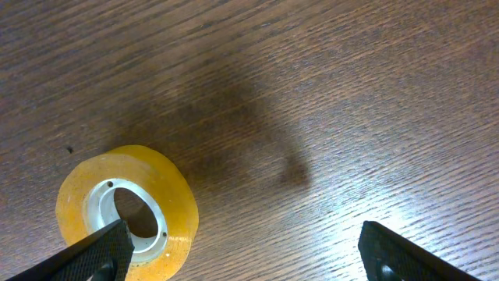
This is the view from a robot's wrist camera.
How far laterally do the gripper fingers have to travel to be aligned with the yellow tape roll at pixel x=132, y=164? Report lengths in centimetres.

4 centimetres left

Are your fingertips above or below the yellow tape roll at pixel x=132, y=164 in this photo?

below

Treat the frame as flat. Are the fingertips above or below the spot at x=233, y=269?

above

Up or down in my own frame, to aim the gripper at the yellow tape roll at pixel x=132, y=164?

up

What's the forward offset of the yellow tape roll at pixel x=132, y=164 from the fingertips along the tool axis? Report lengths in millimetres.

12 millimetres

